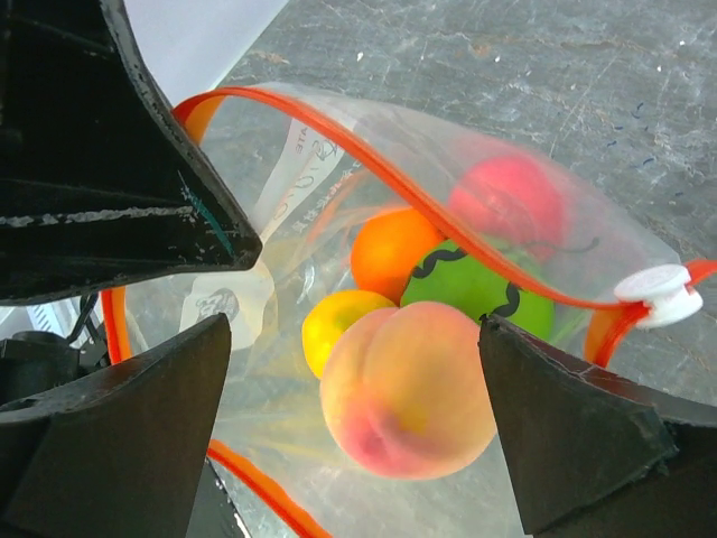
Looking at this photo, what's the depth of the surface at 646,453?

2.5 inches.

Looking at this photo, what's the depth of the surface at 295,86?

18.9 inches.

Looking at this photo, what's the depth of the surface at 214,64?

22.3 inches.

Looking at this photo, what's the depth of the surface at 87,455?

2.8 inches.

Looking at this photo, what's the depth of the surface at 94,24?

3.1 inches.

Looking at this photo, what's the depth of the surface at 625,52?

13.3 inches.

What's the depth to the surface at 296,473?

13.8 inches.

